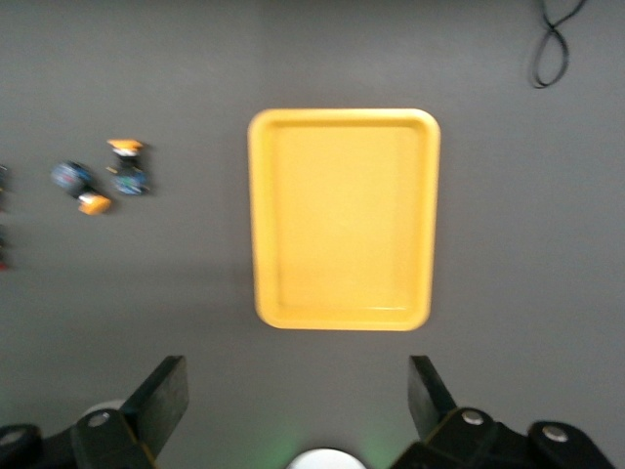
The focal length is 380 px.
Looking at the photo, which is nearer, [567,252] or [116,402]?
[567,252]

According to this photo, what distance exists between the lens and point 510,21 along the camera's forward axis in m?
0.507

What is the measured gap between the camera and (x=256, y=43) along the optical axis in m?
0.534

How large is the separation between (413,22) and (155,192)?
45.5 centimetres

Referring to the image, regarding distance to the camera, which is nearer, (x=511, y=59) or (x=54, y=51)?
(x=511, y=59)

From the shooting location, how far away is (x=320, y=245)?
0.595 metres

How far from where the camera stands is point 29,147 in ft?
1.944

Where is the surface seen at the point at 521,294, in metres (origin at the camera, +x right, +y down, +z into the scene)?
(0.327, 0.093, 0.594)

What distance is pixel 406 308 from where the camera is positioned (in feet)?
1.997

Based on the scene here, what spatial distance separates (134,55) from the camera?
1.803ft

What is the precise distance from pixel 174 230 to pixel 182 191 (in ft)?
0.210

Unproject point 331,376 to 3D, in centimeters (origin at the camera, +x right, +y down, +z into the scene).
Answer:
(2.8, 24.2, 65.0)

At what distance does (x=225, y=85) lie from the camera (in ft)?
1.805

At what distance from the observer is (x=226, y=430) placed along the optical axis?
0.689 m

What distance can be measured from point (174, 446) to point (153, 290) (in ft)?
1.022

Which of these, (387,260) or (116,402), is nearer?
(387,260)

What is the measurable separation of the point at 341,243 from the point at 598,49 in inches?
17.37

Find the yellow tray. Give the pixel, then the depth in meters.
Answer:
(342,216), 0.582 meters
